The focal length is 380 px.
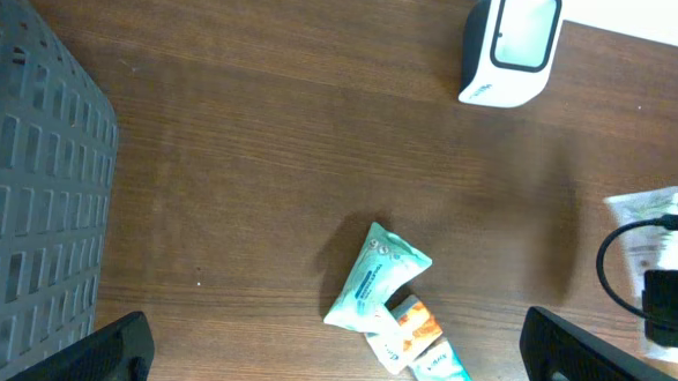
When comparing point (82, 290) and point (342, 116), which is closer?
point (82, 290)

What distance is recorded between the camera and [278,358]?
0.42 metres

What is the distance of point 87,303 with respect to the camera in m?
0.35

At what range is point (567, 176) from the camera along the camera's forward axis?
19.63 inches

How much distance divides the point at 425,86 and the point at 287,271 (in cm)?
28.2

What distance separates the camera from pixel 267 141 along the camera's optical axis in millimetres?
431

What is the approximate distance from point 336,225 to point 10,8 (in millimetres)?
325

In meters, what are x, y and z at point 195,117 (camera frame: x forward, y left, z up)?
(0.419, 0.160, 0.082)

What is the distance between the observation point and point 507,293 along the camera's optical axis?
0.47 m

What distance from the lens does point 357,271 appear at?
0.41 m

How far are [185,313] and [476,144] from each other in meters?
0.40

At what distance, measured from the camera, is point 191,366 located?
0.40 metres

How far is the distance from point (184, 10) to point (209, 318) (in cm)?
34.4

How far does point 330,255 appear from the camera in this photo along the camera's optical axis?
1.426 ft

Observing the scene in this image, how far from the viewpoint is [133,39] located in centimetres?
41.3

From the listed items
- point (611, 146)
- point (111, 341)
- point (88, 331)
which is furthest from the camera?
point (611, 146)

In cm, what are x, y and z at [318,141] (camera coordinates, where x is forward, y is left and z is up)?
(44.2, 2.5, 5.7)

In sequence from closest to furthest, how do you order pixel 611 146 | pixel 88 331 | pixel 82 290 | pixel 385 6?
1. pixel 82 290
2. pixel 88 331
3. pixel 385 6
4. pixel 611 146

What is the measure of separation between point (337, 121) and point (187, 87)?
0.567 feet

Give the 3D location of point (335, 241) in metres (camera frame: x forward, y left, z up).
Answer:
(0.437, 0.004, -0.060)

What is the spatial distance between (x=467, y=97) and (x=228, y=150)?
295 millimetres

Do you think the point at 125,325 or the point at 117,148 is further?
the point at 117,148

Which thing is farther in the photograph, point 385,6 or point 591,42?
point 591,42
